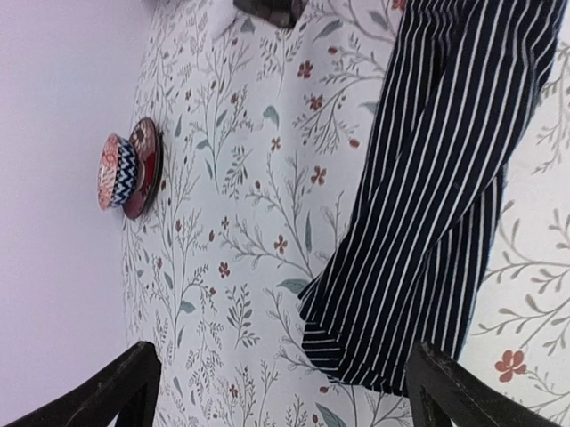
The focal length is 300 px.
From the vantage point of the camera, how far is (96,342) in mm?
448

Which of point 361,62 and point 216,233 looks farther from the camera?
point 216,233

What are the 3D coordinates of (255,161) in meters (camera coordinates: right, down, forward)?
(-0.024, -0.042, 0.267)

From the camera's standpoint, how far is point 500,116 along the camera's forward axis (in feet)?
0.434

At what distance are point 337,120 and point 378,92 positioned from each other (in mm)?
36

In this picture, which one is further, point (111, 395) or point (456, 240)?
point (456, 240)

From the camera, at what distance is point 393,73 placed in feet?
0.589

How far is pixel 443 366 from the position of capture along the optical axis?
0.234ft

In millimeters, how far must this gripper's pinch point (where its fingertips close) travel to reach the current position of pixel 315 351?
129

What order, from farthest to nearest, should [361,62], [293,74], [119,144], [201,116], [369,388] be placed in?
[119,144], [201,116], [293,74], [361,62], [369,388]

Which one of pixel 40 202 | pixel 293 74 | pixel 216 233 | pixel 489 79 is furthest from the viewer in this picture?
pixel 40 202

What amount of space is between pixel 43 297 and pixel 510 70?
64.0 centimetres

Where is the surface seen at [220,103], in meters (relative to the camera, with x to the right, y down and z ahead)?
(-0.068, -0.115, 0.314)

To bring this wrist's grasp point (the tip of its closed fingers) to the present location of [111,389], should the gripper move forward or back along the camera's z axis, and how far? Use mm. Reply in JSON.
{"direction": "back", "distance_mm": 31}

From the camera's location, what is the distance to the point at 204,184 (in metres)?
0.320

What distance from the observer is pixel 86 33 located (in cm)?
45.4

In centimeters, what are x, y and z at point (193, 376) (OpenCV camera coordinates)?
(-10.8, 20.4, 32.1)

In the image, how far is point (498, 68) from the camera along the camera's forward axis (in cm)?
13.0

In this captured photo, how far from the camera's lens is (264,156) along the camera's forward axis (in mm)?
259

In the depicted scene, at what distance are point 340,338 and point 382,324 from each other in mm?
35

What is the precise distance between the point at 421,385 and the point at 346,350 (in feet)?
0.382

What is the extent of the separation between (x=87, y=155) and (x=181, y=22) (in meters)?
0.288

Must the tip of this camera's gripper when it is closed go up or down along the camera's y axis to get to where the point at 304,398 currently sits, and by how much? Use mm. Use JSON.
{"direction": "down", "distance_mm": 99}

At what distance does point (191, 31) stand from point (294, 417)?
0.503 meters

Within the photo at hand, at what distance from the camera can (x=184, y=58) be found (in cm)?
39.4

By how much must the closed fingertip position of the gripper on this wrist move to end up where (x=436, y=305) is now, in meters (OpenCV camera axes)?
(0.088, 0.003, 0.058)

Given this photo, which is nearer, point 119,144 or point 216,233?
point 216,233
